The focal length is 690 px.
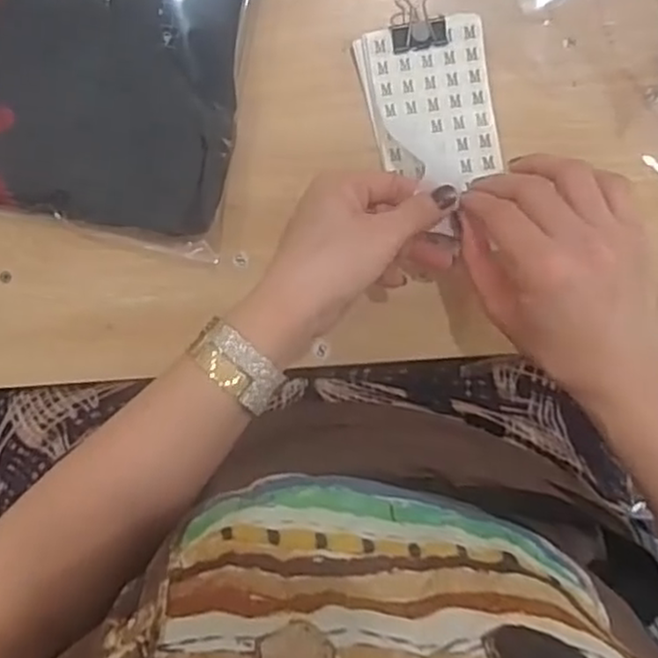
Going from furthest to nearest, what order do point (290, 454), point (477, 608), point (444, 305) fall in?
point (444, 305)
point (290, 454)
point (477, 608)

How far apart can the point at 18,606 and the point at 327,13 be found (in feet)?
1.166

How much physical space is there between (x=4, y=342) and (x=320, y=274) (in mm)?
228

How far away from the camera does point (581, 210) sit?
37.0 cm

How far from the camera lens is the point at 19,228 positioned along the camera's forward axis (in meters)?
0.417

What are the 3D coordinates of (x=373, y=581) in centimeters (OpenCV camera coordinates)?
(1.2, 8.4, 28.1)

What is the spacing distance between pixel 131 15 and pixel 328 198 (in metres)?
0.163

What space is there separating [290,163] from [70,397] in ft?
0.685

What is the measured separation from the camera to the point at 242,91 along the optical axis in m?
0.414

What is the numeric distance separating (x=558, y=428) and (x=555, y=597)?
19.1cm

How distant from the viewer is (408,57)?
1.337ft

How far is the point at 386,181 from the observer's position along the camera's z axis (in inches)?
15.85

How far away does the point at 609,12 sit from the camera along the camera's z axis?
0.424 meters

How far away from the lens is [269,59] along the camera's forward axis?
410 mm

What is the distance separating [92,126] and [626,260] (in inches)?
11.88

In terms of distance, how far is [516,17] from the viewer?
0.419 m

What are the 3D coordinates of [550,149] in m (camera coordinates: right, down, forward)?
(0.132, -0.114, 0.432)

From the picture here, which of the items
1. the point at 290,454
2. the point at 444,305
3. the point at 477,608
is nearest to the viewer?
the point at 477,608

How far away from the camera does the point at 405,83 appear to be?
1.353 ft

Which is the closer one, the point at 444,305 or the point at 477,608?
the point at 477,608

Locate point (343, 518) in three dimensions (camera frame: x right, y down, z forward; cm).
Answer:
(0.2, 7.1, 31.1)
